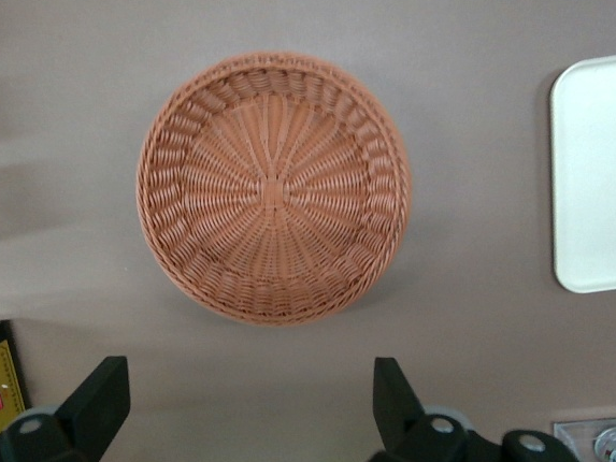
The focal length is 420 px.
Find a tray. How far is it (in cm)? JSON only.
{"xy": [592, 183], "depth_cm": 47.8}
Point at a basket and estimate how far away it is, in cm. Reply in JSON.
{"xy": [273, 187], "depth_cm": 48.5}
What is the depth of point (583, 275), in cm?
50.0
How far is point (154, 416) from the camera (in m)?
0.566
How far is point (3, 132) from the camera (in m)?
0.498
